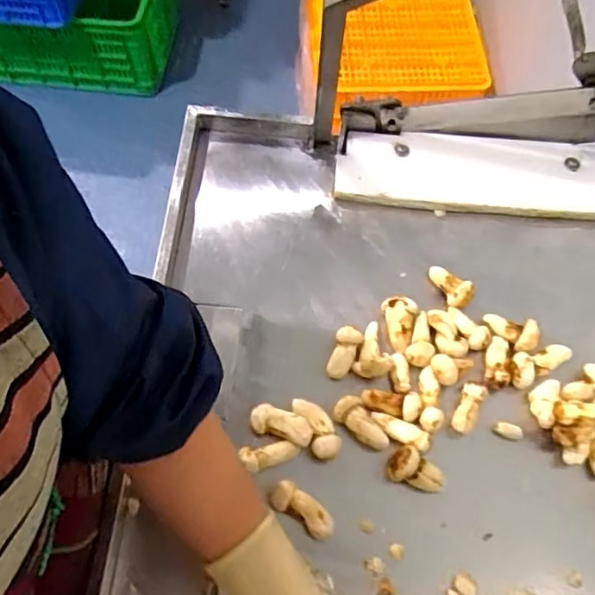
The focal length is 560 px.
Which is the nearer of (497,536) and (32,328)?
(32,328)

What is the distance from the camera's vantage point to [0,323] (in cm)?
20.9

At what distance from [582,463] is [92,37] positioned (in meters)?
1.486

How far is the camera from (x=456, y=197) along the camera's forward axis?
2.006ft

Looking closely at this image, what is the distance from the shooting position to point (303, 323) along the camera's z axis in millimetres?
565

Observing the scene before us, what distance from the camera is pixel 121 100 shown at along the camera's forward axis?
160.5cm

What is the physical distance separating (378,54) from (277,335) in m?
0.999

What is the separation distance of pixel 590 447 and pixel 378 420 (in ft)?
0.631

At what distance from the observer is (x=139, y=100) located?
1615 mm

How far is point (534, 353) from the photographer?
1.785 ft

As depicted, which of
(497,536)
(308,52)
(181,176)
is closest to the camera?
(497,536)

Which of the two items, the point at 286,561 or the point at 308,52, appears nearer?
the point at 286,561

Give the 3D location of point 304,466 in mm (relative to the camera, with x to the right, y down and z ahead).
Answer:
(7, 157, 515)

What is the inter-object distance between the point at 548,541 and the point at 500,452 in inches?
3.29

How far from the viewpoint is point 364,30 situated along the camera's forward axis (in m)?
1.341

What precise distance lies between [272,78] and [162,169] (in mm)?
468

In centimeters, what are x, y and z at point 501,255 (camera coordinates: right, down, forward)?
(22.4, -4.6, 61.1)

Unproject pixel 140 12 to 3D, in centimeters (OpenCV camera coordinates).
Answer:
(-39.4, -71.7, 139.8)

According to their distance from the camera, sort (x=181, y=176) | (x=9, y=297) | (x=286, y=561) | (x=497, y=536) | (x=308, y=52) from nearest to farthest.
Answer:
1. (x=9, y=297)
2. (x=286, y=561)
3. (x=497, y=536)
4. (x=181, y=176)
5. (x=308, y=52)

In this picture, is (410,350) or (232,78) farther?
(232,78)

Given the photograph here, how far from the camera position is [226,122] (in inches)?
25.60

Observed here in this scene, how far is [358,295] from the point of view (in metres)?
0.593

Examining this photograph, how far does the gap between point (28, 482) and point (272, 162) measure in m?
0.480
